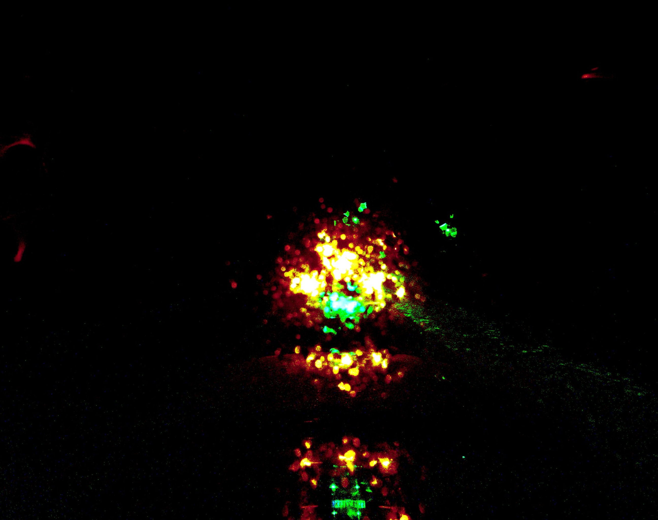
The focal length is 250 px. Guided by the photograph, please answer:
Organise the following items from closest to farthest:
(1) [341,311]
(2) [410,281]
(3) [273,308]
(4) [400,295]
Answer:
1. (1) [341,311]
2. (3) [273,308]
3. (4) [400,295]
4. (2) [410,281]

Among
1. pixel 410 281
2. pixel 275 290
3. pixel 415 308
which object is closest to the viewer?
pixel 415 308

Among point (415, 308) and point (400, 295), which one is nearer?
point (415, 308)

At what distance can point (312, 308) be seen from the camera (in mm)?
5054

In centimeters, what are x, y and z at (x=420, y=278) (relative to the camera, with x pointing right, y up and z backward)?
(367, -83, -1042)

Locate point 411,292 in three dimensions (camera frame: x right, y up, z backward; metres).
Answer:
(3.17, -1.36, -10.06)

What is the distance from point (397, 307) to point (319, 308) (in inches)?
124

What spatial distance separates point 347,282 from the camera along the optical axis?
16.4 ft

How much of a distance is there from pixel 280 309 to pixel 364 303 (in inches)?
146

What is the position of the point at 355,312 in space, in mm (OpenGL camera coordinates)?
(441, -1061, -4910)

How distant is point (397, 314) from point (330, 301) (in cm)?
262

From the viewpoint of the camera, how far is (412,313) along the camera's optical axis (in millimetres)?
6390

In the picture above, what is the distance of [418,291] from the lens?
10.1 m

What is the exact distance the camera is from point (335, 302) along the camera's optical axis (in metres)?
4.93

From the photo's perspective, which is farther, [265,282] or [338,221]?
[338,221]

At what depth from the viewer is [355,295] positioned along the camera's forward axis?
4.99 meters

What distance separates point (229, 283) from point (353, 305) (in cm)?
1434

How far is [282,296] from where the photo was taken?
34.6 feet

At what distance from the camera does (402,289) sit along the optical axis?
432 inches

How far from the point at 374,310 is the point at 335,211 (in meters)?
48.9

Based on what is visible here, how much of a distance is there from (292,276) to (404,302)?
44.3 meters

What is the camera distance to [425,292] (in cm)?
989

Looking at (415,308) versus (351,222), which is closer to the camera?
(415,308)
